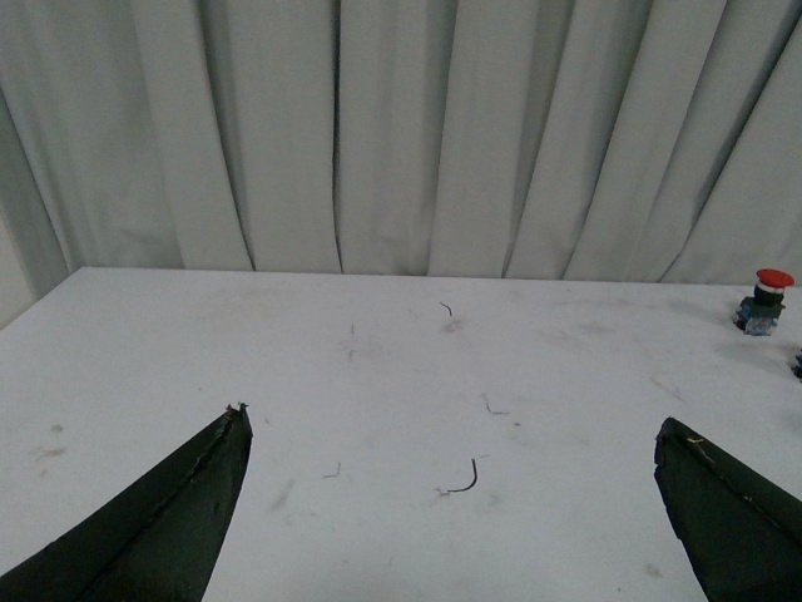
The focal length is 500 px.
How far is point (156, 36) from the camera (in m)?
0.51
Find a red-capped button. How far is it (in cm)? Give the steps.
Location: (775, 279)
Endpoints: (760, 278), (793, 278)
Size in pixels = 793 - 760 = 33 px
Real size ≈ 3.8 cm
Depth = focal length · real size / size in pixels = 500 · 3.8 / 33 = 57.6 cm
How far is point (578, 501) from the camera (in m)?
0.39
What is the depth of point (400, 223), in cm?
65.7
